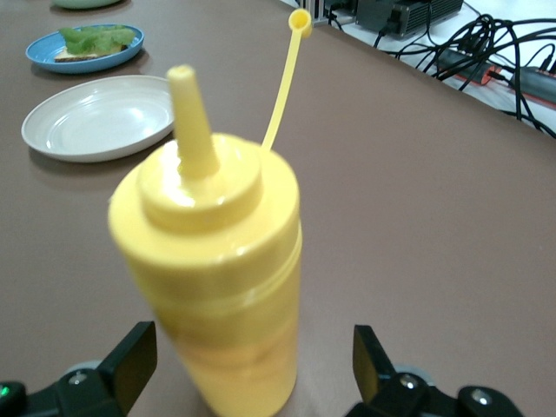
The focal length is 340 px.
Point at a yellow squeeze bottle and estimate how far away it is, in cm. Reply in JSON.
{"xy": [203, 217], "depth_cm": 8.9}
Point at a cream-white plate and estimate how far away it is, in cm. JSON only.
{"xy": [105, 119], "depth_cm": 44.8}
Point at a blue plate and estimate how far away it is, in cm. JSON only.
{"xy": [43, 49], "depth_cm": 60.0}
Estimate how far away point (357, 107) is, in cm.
46.4
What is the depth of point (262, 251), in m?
0.092
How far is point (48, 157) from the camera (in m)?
0.398
